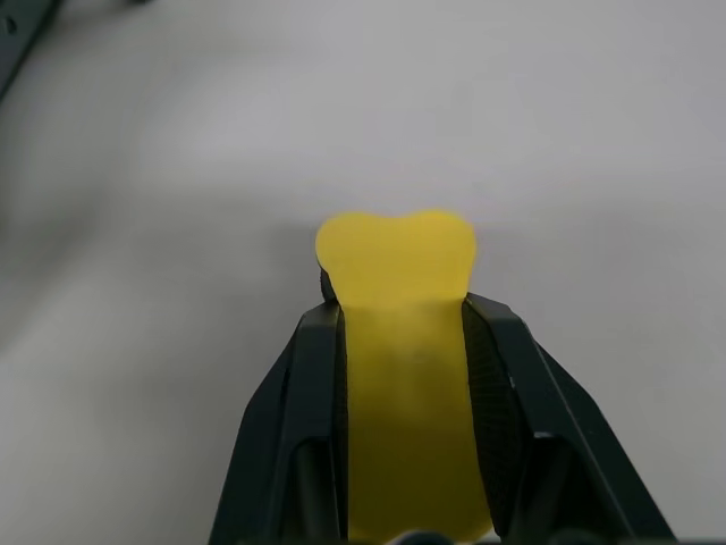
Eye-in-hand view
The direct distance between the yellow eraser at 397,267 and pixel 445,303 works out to 1.3 cm.
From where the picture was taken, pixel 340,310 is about 9.1 cm away.
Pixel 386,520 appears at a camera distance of 7.7 cm.
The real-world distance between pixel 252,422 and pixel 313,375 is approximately 1.1 cm.
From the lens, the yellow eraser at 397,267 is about 9.8 cm away.
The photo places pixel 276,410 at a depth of 6.6 cm.
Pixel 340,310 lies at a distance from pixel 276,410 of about 3.0 cm.
